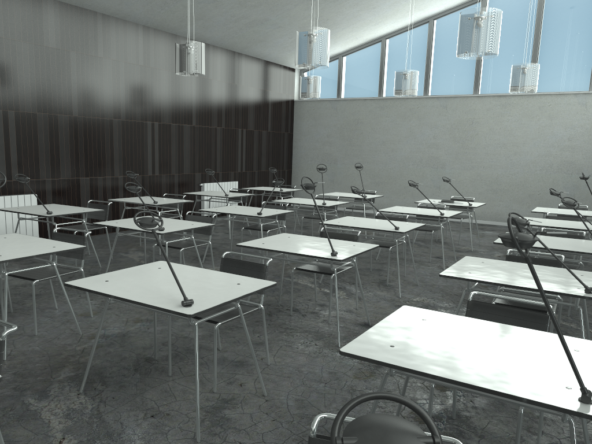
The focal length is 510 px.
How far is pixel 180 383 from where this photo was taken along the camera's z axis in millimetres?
3047

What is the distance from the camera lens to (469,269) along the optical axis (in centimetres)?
330

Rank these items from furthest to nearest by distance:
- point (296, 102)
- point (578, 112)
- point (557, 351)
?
1. point (296, 102)
2. point (578, 112)
3. point (557, 351)

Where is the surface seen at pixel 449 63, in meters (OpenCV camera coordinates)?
(3.17, -3.26, 10.58)

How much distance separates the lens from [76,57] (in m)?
7.21

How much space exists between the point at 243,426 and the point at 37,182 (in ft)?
18.3

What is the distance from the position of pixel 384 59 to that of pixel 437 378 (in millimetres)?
10501

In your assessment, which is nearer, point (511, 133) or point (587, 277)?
point (587, 277)

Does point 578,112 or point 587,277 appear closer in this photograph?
point 587,277

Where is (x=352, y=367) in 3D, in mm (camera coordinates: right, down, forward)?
(370, 945, 3331)

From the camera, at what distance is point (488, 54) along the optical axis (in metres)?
4.52

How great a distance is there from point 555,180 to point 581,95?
1.56 m

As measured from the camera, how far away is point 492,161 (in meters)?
10.1

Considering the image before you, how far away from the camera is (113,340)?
3663mm

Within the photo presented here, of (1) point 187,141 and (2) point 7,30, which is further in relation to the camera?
(1) point 187,141

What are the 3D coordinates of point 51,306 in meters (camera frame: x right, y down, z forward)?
(-2.09, 0.72, 4.37)

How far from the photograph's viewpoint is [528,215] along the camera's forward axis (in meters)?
9.87

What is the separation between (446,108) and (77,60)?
6.93 meters

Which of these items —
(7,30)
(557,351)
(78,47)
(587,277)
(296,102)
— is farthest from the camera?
(296,102)

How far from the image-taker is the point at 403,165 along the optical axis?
1102 cm

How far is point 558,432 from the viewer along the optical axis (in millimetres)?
2632

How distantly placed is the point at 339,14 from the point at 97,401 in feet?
27.9

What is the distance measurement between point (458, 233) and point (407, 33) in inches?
185
